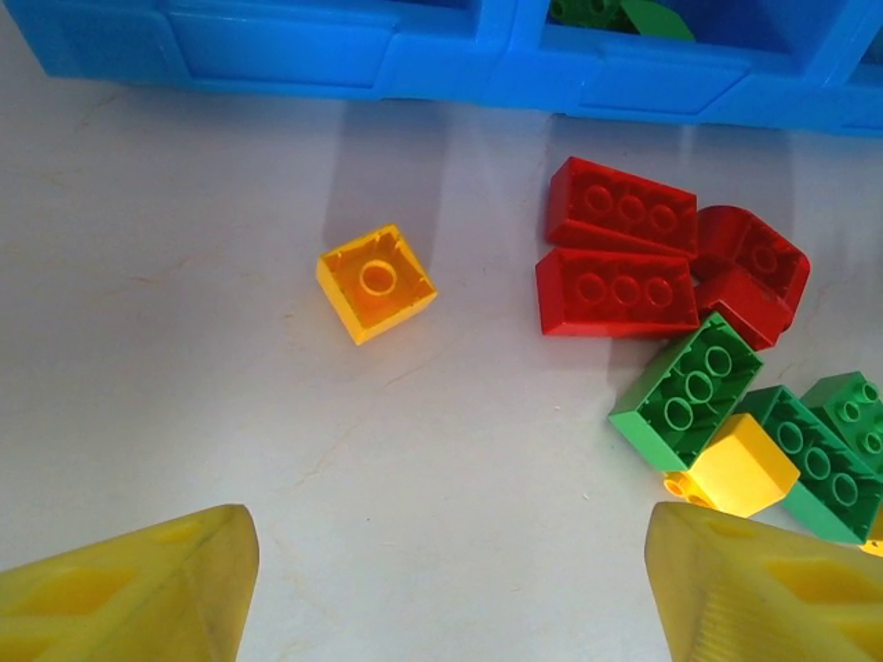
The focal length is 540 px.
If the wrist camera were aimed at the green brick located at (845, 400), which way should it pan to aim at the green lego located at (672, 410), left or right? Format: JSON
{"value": "left"}
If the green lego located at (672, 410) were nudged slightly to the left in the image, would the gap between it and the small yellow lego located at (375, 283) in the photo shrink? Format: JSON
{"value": "yes"}
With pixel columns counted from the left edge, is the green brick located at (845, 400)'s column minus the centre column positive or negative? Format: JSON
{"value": "positive"}
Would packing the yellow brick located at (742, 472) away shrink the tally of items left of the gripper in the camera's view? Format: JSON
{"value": "no"}
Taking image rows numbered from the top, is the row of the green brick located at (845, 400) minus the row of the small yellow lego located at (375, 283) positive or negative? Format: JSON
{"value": "positive"}
